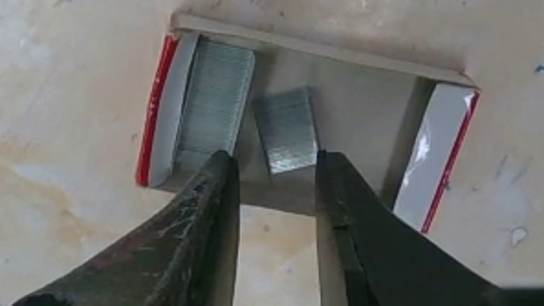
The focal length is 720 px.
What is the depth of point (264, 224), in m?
0.173
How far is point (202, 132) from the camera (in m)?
0.160
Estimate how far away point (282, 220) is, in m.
0.173
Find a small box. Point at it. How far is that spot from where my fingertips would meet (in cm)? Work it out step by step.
Where the fingertips would meet: at (280, 164), depth: about 14.9 cm
Small box: at (228, 79), depth: about 15.6 cm
Ahead = object depth - fingertip depth = 15.6 - 14.9 = 0.7 cm
Right of the fingertips: about -1.2 cm
Down from the fingertips: about -1.7 cm
Total distance = sqrt(ahead^2 + right^2 + down^2) = sqrt(0.7^2 + (-1.2)^2 + (-1.7)^2) = 2.2 cm
